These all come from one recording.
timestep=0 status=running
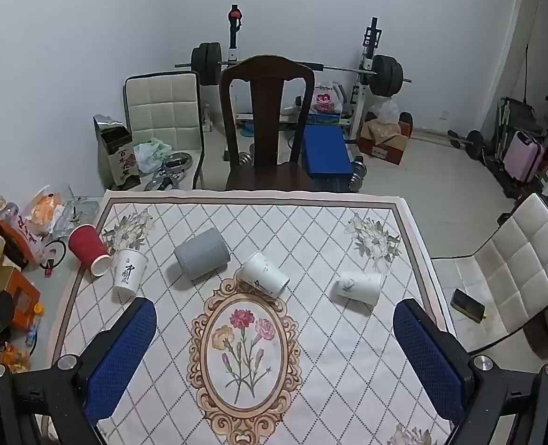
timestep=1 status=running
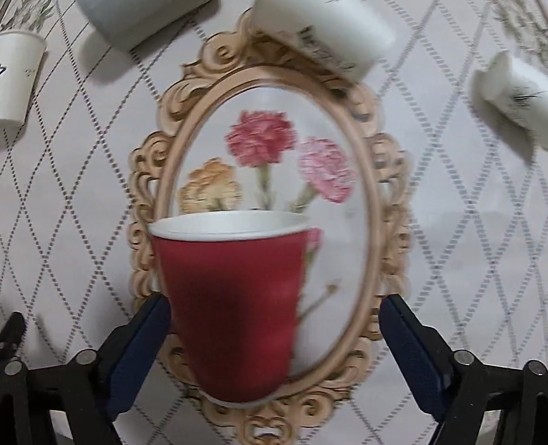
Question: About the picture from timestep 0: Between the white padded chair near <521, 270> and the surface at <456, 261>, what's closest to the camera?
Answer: The white padded chair near <521, 270>

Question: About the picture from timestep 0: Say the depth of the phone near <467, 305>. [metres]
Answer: 0.913 metres

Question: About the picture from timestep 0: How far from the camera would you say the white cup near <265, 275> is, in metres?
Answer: 0.581 metres

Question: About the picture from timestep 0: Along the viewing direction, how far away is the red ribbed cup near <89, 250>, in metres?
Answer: 0.582 metres

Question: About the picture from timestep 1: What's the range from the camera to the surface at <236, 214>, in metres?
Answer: 0.193 metres

